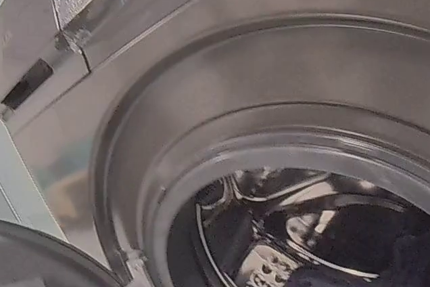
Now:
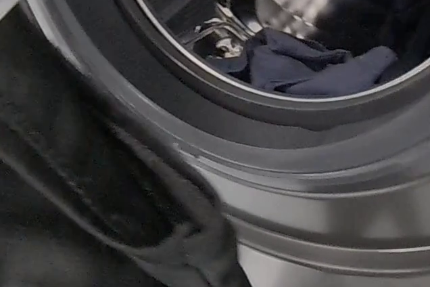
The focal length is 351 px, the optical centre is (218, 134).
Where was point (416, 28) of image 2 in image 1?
[419, 259]
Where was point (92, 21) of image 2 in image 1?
out of view
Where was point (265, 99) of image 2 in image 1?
out of view
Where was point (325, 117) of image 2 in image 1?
out of view
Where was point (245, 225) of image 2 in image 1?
out of view
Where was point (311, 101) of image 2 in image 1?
out of view
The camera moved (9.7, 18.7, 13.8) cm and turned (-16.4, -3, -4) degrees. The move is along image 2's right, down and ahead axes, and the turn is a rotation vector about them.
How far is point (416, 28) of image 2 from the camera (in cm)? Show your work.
Same point in image 1: (419, 259)
Lens distortion: too large to triangulate
Depth by eye ≈ 34.4 cm
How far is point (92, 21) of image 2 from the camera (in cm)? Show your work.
Same point in image 1: out of view, so can't triangulate
Depth by eye ≈ 26.3 cm
